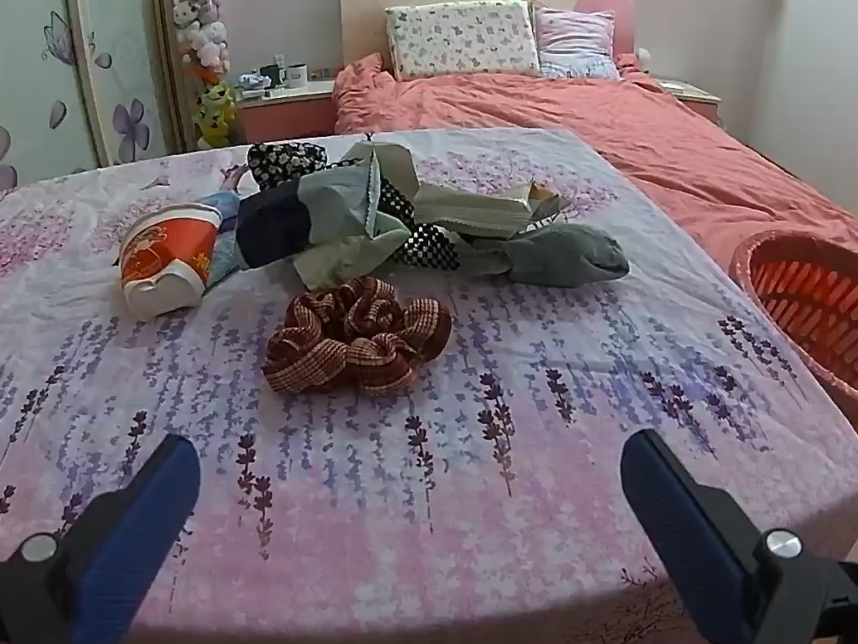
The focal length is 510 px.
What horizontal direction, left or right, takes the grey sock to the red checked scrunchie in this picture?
left

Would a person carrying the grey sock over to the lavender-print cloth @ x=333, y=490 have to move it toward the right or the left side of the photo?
left

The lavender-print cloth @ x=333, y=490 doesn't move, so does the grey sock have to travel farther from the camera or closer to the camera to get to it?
closer

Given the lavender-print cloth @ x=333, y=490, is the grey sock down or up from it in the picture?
up

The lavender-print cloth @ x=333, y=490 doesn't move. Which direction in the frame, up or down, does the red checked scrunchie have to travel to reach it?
down

